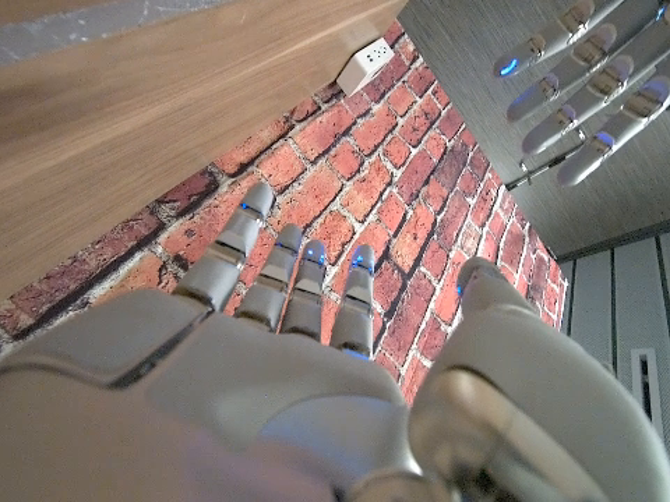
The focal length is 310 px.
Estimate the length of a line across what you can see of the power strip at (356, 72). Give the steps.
Actual size ≈ 14.0 cm
Edges: (340, 89), (385, 43)
Size in pixels = √((385 − 340)² + (89 − 43)²) = 64 px
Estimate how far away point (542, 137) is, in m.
0.207
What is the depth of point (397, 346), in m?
0.532
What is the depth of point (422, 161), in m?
0.740
